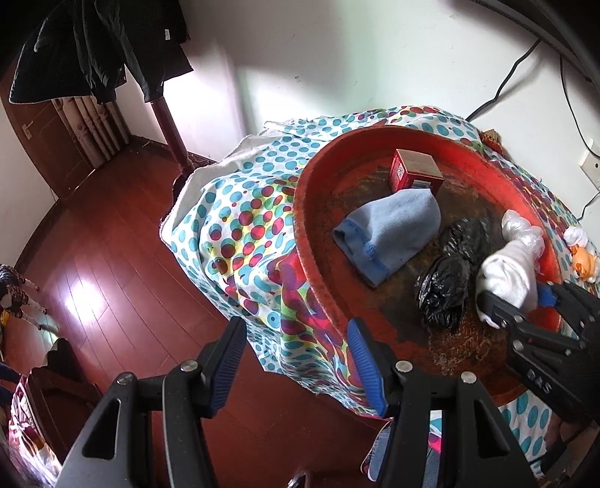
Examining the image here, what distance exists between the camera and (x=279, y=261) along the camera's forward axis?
0.706ft

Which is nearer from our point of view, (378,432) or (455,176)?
(455,176)

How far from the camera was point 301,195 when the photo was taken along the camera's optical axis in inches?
7.17

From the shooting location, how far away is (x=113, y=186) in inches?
51.55

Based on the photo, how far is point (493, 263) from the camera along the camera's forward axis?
132 millimetres

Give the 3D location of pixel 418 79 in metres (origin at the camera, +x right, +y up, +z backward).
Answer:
(0.261, 0.383, -0.325)

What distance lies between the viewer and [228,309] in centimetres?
52.2

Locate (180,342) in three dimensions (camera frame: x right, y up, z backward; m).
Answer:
(-0.429, -0.308, -0.739)

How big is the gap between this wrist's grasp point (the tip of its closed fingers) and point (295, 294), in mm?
71

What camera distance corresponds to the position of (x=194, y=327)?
771 millimetres

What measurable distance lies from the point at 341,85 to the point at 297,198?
1.586ft

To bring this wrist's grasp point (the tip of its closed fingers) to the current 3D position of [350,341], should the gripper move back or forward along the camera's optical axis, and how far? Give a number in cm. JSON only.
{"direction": "back", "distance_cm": 2.0}

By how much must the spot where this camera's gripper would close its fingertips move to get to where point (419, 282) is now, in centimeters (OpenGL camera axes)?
(8.9, 1.8, -1.7)

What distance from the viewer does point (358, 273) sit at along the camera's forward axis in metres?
0.187

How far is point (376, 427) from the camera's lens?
1.848ft

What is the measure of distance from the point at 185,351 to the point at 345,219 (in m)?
0.781

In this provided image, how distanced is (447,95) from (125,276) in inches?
53.48

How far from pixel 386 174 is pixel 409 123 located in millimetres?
144

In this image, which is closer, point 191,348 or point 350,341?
point 350,341

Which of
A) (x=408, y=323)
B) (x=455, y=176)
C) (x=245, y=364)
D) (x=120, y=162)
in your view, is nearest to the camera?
(x=408, y=323)

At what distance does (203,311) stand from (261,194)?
0.600m

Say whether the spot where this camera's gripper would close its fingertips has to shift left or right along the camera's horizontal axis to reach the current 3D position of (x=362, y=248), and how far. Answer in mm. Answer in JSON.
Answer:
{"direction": "right", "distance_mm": 52}

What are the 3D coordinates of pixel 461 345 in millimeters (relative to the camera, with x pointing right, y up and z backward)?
(139, -72, -147)

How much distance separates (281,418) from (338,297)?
647mm

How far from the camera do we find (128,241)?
3.293 feet

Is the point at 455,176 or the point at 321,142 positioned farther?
the point at 321,142

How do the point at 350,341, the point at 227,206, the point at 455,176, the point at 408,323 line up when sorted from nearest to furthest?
the point at 350,341 < the point at 408,323 < the point at 455,176 < the point at 227,206
